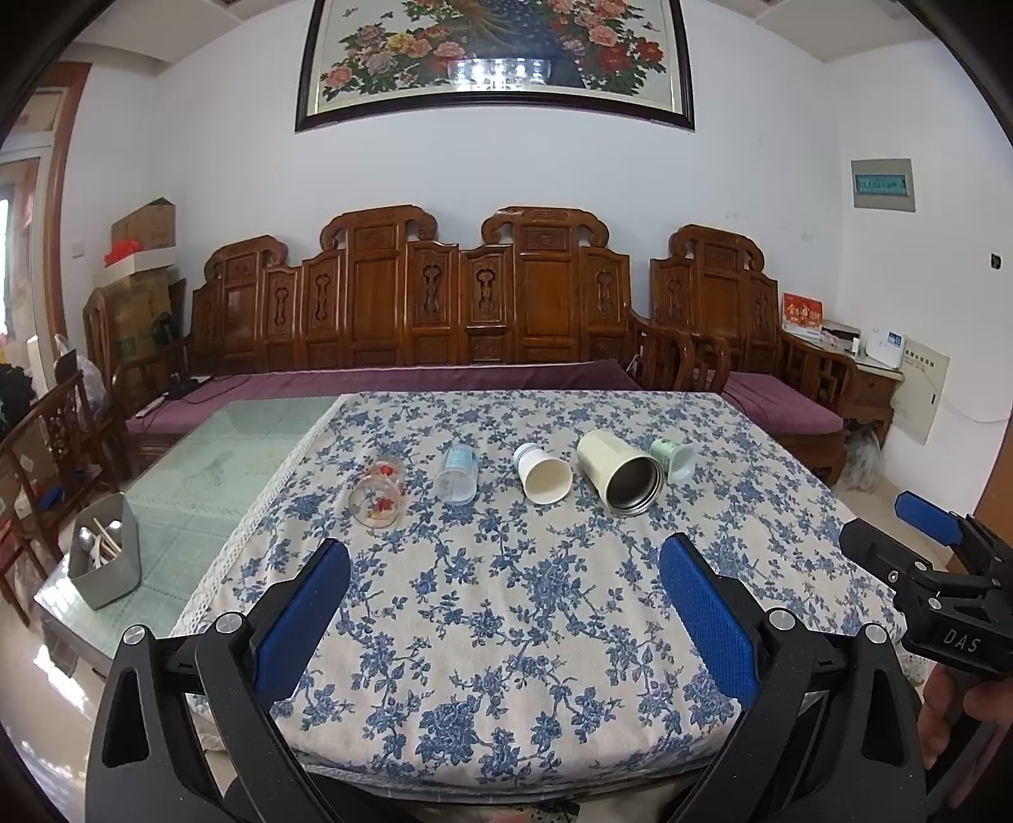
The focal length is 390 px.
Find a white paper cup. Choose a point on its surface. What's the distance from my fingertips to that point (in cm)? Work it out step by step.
Where the fingertips would meet: at (505, 531), depth: about 13.1 cm
White paper cup: at (546, 478), depth: about 53.2 cm
Forward = object depth - fingertip depth = 53.2 - 13.1 = 40.1 cm
Right of the fingertips: about 5.7 cm
Down from the fingertips: about 3.2 cm
Total distance = sqrt(forward^2 + right^2 + down^2) = sqrt(40.1^2 + 5.7^2 + 3.2^2) = 40.6 cm
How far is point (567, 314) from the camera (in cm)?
151.7
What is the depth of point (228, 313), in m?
1.48
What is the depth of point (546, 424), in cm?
77.5
